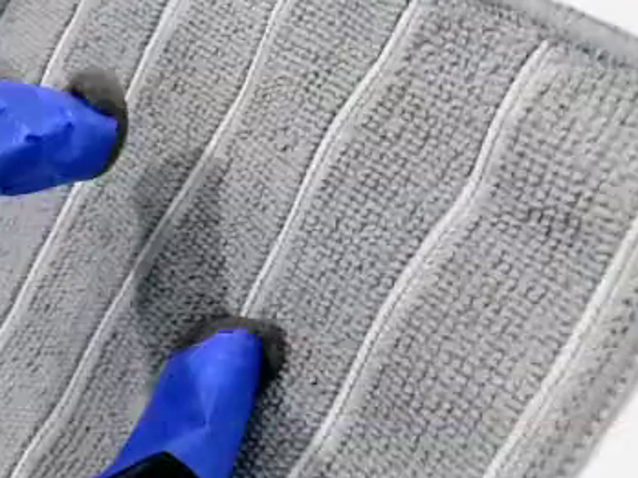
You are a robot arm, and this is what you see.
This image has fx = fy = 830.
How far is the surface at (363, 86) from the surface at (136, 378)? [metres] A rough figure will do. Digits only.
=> 0.06
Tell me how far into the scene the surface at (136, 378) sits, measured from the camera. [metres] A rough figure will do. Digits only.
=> 0.14
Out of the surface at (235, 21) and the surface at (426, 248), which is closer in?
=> surface at (426, 248)
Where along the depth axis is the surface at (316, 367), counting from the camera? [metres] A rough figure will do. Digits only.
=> 0.12
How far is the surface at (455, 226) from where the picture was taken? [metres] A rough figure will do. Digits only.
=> 0.12
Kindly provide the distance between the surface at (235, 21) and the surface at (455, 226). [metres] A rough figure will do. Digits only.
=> 0.06
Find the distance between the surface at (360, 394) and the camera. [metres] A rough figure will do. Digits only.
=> 0.12
